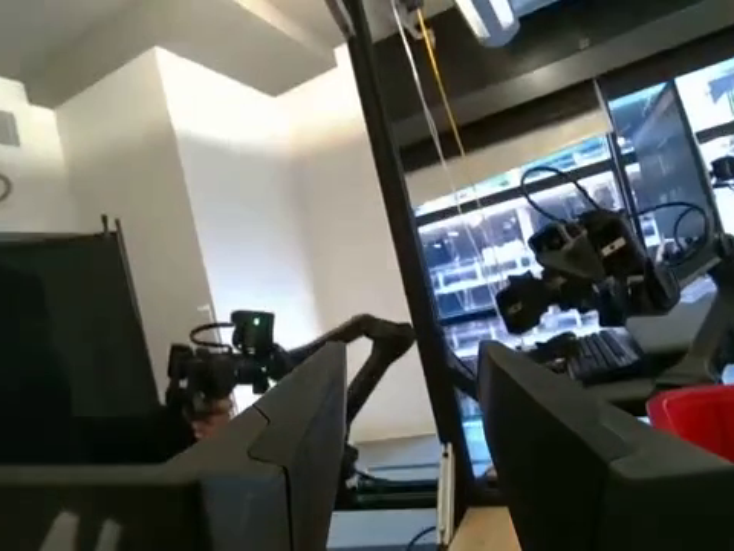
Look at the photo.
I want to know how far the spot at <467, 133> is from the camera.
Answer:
325.5 cm
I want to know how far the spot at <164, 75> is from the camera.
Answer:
256.1 cm
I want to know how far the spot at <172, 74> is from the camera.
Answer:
259.9 cm
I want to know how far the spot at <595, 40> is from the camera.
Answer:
290.5 cm
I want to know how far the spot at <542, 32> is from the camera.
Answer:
299.2 cm
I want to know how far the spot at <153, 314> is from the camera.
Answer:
268.5 cm
